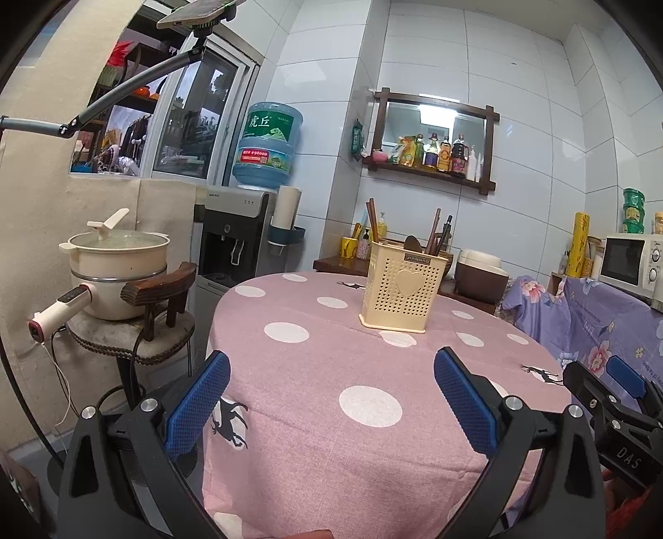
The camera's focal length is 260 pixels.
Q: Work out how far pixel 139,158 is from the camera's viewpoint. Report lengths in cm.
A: I'd say 69.6 cm.
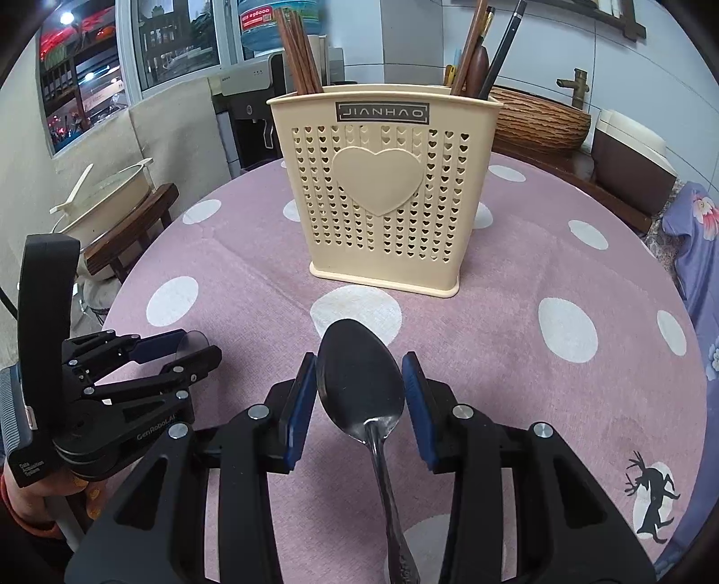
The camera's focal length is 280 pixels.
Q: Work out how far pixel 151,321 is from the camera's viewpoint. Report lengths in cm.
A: I'd say 21.8 cm.
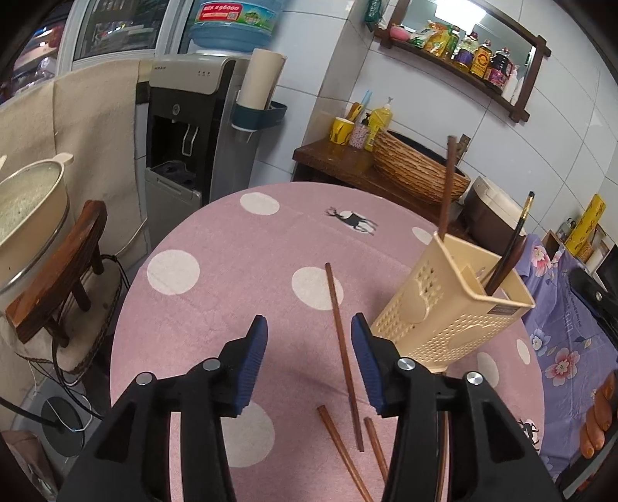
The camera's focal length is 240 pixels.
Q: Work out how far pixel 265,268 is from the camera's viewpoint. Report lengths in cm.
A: I'd say 30.1 cm.
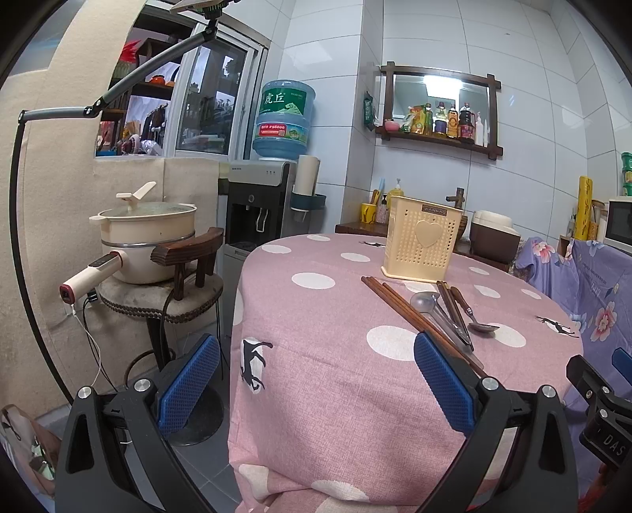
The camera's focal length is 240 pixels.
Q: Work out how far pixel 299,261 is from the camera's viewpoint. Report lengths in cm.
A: I'd say 48.2 cm.
